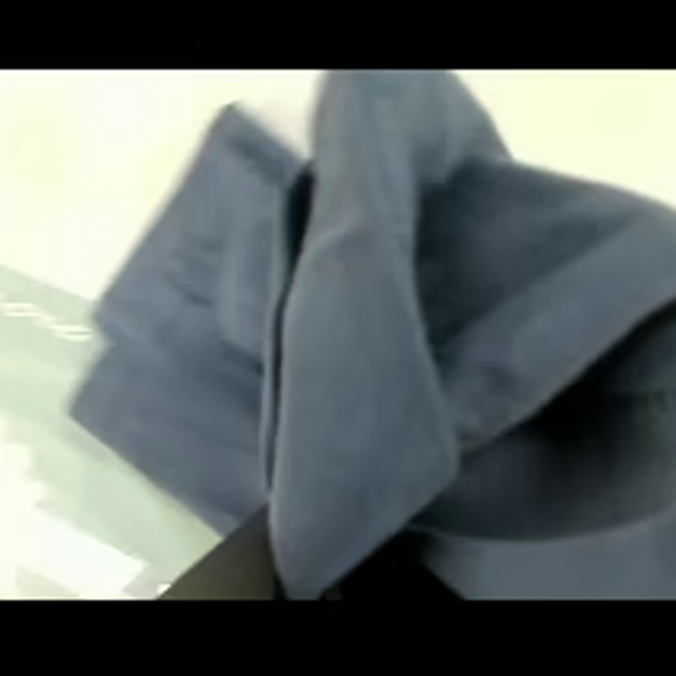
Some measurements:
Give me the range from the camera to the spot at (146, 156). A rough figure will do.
About 32 centimeters
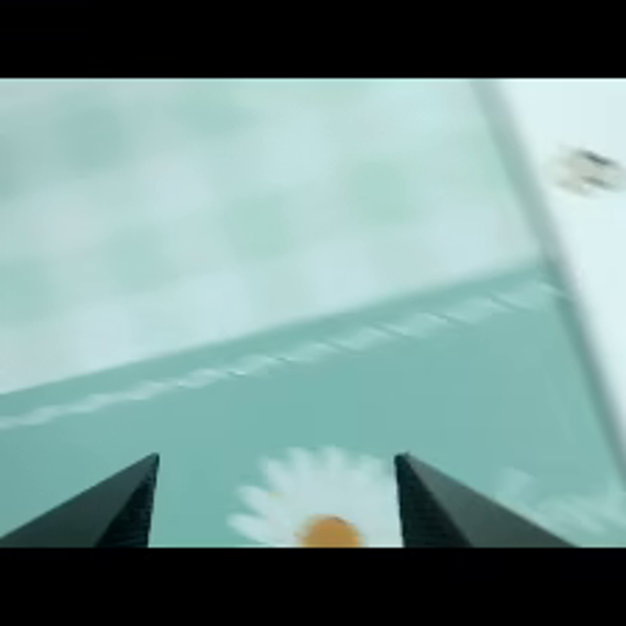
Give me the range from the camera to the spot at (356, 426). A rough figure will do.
About 39 centimeters
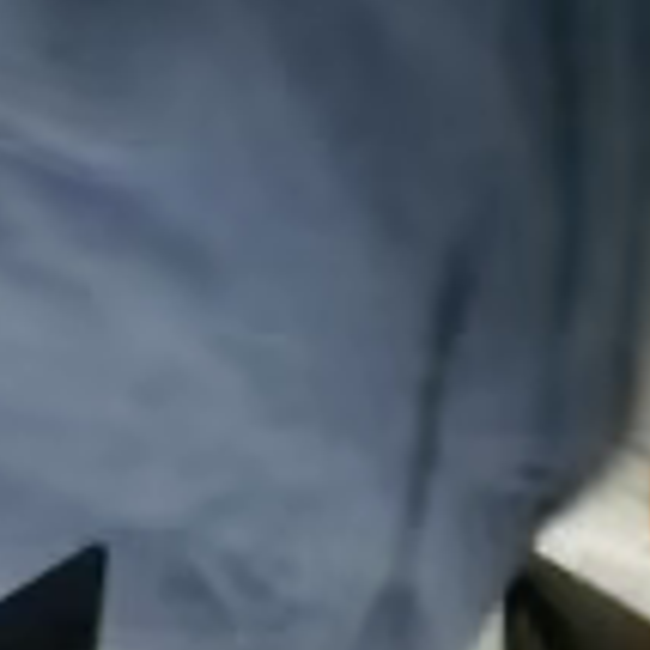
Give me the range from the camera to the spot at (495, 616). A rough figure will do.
About 19 centimeters
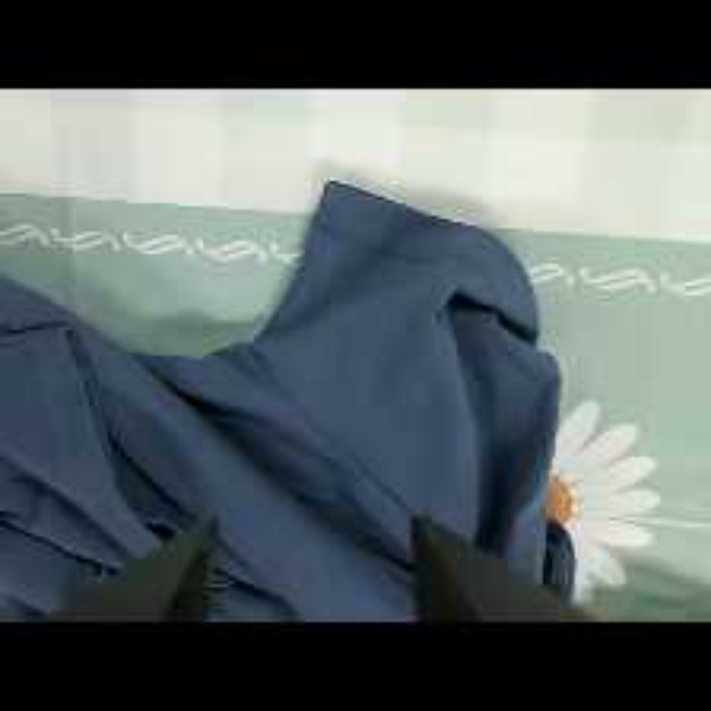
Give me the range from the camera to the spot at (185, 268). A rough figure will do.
About 35 centimeters
